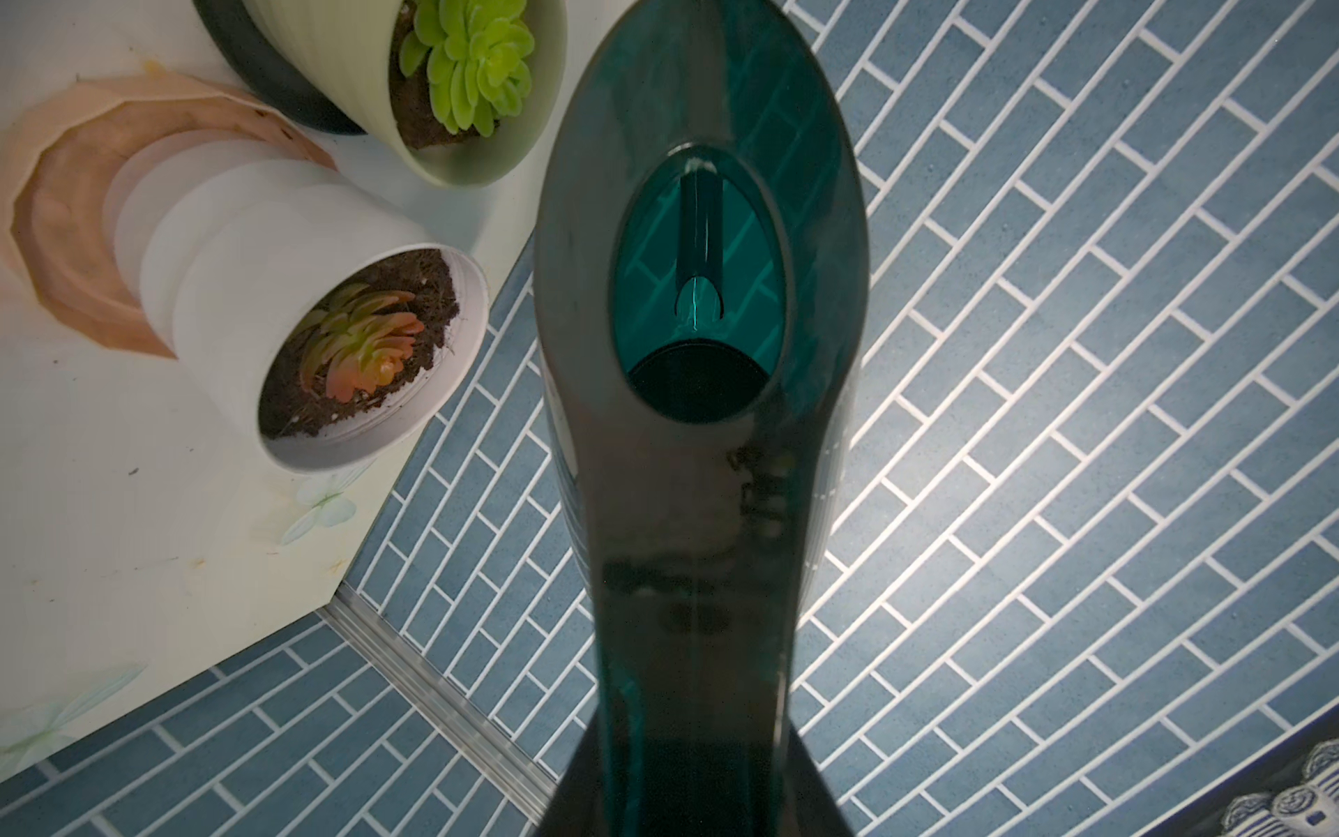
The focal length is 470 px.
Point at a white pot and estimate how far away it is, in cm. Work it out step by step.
Pixel: (262, 231)
Opposite edges: (218, 406), (358, 190)
Size in the image = √((358 − 218)² + (406 − 190)²) = 257 px
Actual size ≈ 10.4 cm
Depth = focal length × actual size ÷ size in the image = 470 × 10.4 ÷ 257 = 19.0 cm
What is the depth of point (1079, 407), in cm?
43.6
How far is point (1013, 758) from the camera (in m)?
0.511
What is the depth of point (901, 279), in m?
0.449
